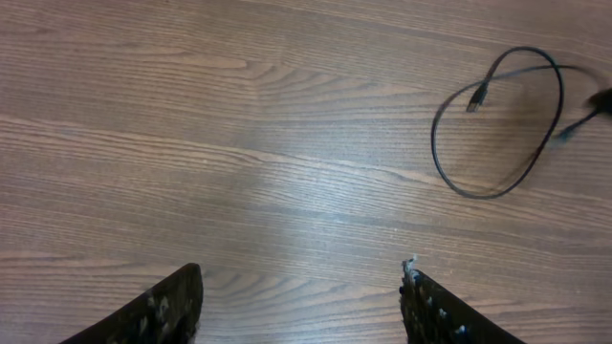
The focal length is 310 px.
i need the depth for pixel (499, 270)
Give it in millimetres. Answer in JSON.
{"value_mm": 438}
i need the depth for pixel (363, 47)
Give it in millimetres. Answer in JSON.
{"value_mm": 452}
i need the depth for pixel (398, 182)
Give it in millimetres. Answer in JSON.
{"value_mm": 436}
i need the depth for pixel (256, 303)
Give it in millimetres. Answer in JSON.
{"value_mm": 402}
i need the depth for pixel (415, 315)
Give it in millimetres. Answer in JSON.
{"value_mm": 84}
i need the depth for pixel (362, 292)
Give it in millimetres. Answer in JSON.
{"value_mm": 417}
